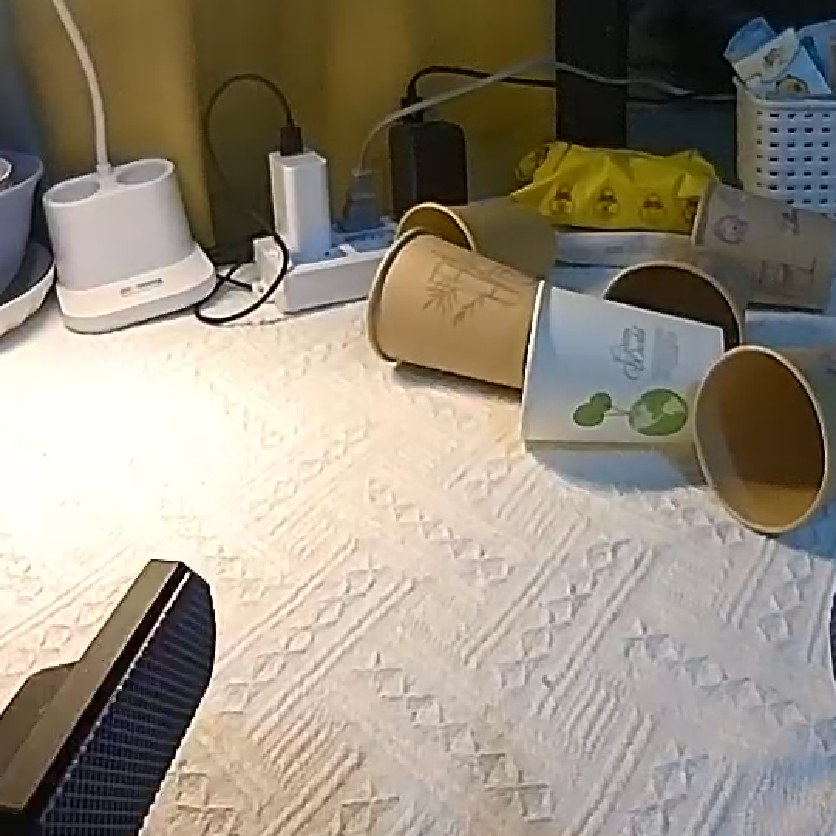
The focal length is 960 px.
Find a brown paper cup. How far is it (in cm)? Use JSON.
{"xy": [779, 244], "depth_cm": 52.0}
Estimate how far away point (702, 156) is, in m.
0.68
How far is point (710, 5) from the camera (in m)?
0.71
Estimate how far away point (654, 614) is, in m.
0.32
